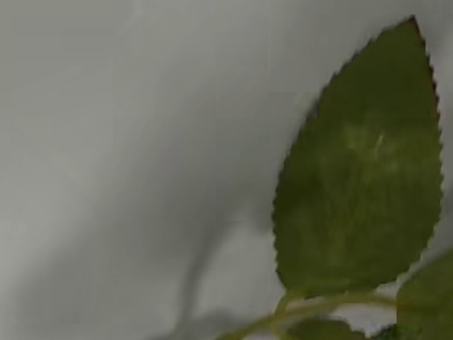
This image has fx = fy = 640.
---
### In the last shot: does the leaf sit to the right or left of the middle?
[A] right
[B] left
A

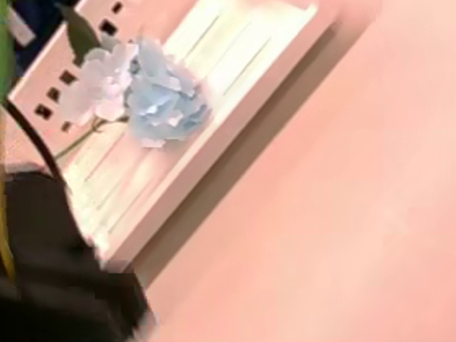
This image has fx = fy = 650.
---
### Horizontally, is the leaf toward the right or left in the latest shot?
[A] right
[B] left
B

